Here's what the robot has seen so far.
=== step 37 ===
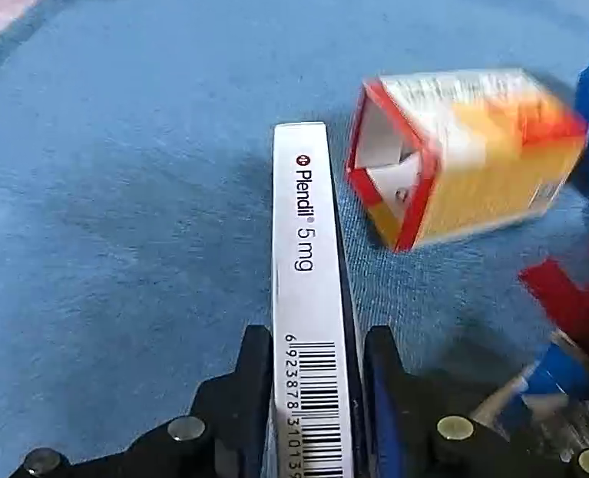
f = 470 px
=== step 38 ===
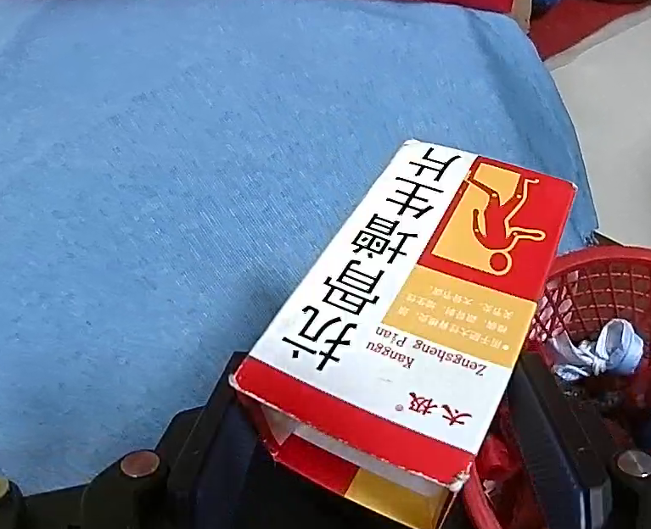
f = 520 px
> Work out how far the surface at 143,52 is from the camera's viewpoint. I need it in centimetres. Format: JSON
{"value_cm": 34.7}
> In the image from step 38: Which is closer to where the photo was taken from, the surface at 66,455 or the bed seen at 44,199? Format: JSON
{"value": "surface at 66,455"}
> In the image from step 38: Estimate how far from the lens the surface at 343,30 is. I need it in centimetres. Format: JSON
{"value_cm": 33.9}
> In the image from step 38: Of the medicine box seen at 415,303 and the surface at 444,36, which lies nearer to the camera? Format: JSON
{"value": "medicine box seen at 415,303"}
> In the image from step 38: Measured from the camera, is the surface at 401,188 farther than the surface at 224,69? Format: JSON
{"value": false}
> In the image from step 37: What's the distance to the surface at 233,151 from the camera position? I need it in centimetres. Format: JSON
{"value_cm": 20.2}
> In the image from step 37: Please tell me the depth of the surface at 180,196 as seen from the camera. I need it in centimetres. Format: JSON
{"value_cm": 18.6}
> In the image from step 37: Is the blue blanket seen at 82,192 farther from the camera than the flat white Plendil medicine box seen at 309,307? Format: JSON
{"value": true}
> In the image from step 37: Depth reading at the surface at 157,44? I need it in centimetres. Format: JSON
{"value_cm": 24.9}
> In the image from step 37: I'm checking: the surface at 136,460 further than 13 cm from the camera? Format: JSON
{"value": false}
